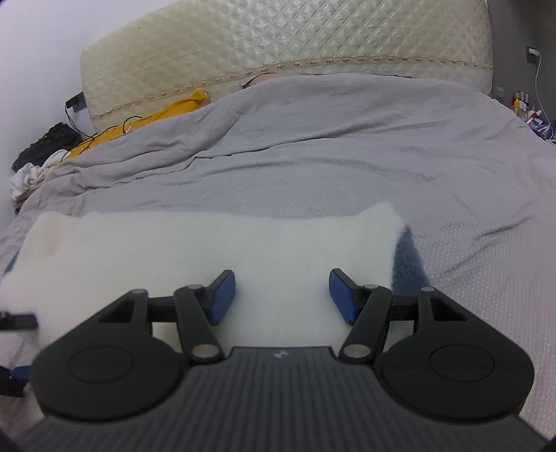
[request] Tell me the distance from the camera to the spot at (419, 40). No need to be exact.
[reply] 679 millimetres.
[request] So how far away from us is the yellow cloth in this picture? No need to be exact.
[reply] 771 millimetres.
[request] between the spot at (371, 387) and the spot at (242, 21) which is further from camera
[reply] The spot at (242, 21).
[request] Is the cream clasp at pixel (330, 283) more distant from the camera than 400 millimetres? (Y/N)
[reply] No cream clasp visible.
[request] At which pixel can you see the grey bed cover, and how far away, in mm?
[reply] (348, 167), 402 millimetres
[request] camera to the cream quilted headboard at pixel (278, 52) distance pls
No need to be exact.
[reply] 756 millimetres.
